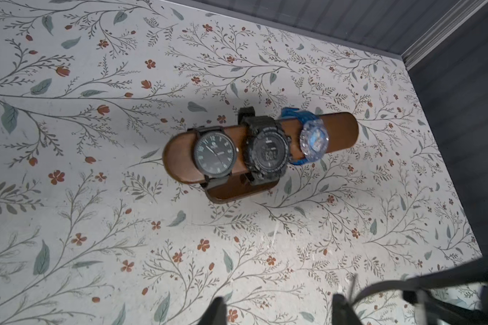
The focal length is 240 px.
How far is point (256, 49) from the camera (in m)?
0.51
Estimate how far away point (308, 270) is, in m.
0.39
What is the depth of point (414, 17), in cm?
67.0
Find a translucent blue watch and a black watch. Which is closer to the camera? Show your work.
Translucent blue watch: at (314, 138), depth ~ 26.8 cm
Black watch: at (214, 153), depth ~ 22.4 cm
Compare the depths: 22.4 < 26.8
Closer to the camera: black watch
